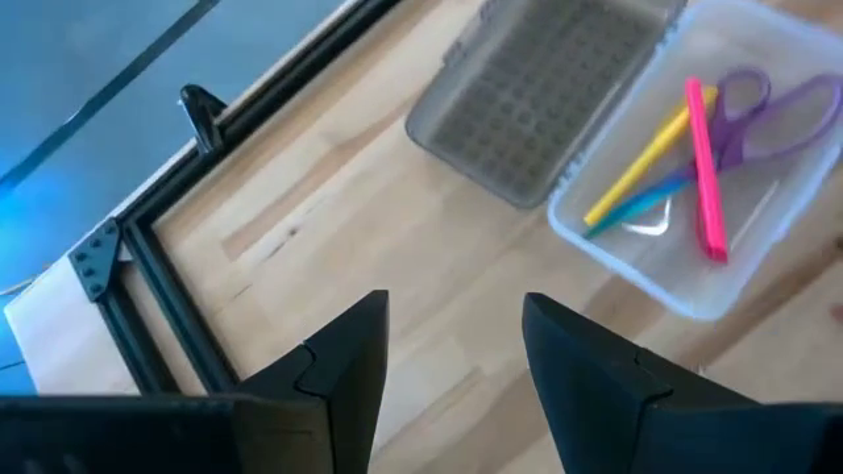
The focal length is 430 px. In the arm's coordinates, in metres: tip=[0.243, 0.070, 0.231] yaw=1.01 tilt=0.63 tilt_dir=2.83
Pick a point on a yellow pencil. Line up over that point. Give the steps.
Yellow pencil: pixel (675, 127)
Where the gripper would land: (493, 341)
Gap right in the image ≈ 0.144 m
Gap up in the image ≈ 0.155 m
Image right, in the arm's axes = (cos(yaw), sin(yaw)) = (cos(1.01), sin(1.01)) = (0.532, 0.847)
Image up, in the arm's axes = (-sin(yaw), cos(yaw)) = (-0.847, 0.532)
Move = gap right · image right + gap up · image up = 0.144 · (0.532, 0.847) + 0.155 · (-0.847, 0.532) = (-0.055, 0.204) m
New position = tip + move = (0.243, 0.070) + (-0.055, 0.204) = (0.188, 0.274) m
Length of the move = √((-0.055)² + 0.204²) = 0.211 m
Already lined up (within 0.02 m)? 0.211 ≥ 0.02, so no
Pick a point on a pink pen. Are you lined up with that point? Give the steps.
Pink pen: pixel (709, 221)
Where the gripper would land: (493, 341)
Gap right in the image ≈ 0.156 m
Gap up in the image ≈ 0.080 m
Image right, in the arm's axes = (cos(yaw), sin(yaw)) = (cos(1.01), sin(1.01)) = (0.532, 0.847)
Image up, in the arm's axes = (-sin(yaw), cos(yaw)) = (-0.847, 0.532)
Move = gap right · image right + gap up · image up = 0.156 · (0.532, 0.847) + 0.080 · (-0.847, 0.532) = (0.015, 0.175) m
New position = tip + move = (0.243, 0.070) + (0.015, 0.175) = (0.258, 0.245) m
Length of the move = √(0.015² + 0.175²) = 0.176 m
Lined up (within 0.02 m)? 0.176 ≥ 0.02, so no
